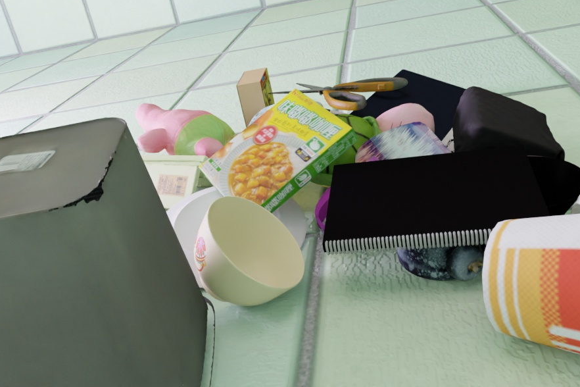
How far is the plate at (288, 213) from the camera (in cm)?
72.7
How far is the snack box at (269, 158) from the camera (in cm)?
75.2
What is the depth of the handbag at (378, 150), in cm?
70.9
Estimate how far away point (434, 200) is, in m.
0.607
